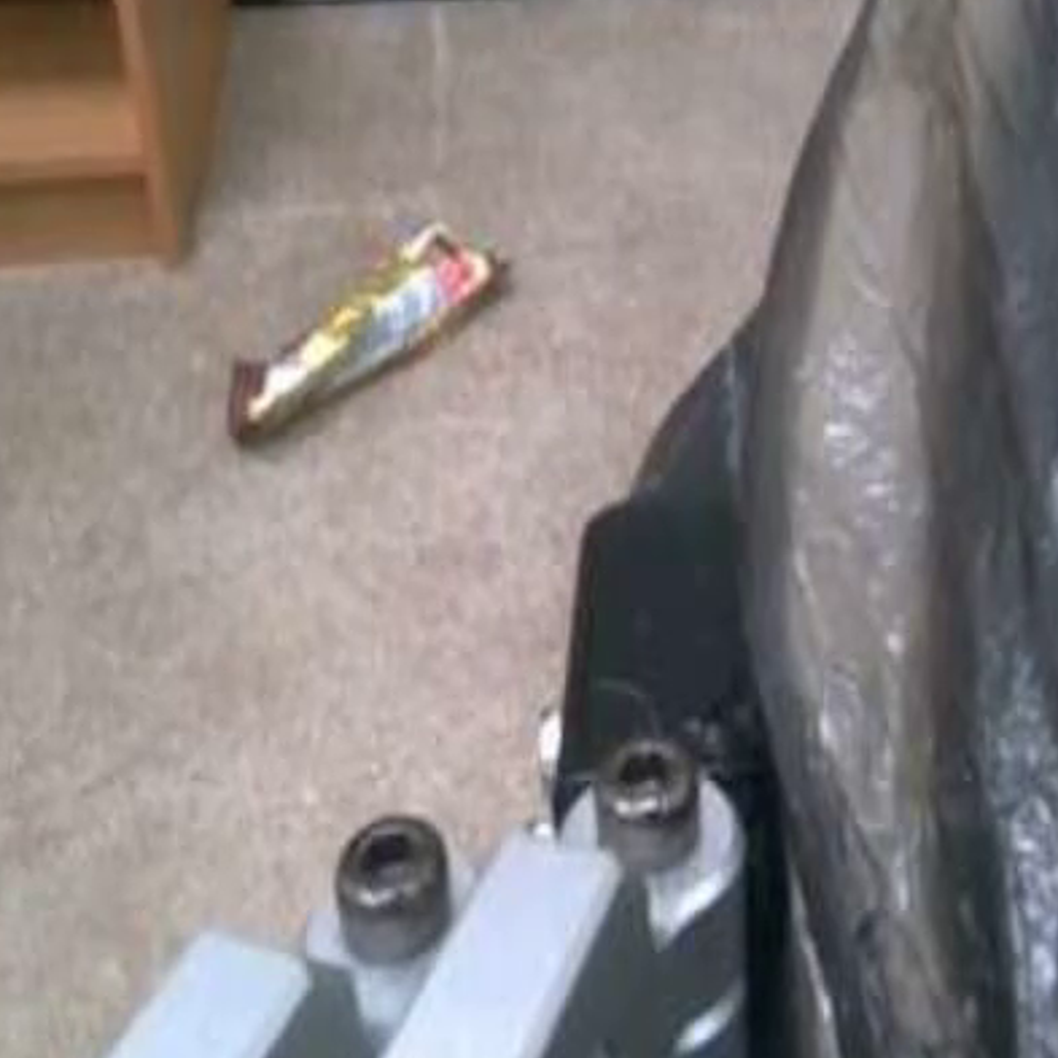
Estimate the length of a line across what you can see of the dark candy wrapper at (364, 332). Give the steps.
Real span ~ 19.3 cm
Opposite edges: (229, 432), (478, 249)
Span in pixels = sqrt((478 - 229)**2 + (432 - 249)**2) = 309 px
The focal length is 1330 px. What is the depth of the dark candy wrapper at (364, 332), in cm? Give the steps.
Distance from the camera = focal length * real span / span in pixels = 1330 * 19.3 / 309 = 83.1 cm
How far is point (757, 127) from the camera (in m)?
1.067
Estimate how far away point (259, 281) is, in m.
0.925
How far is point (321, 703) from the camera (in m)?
0.705
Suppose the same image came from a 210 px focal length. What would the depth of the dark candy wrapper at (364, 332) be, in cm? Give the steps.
Distance from the camera = focal length * real span / span in pixels = 210 * 19.3 / 309 = 13.1 cm
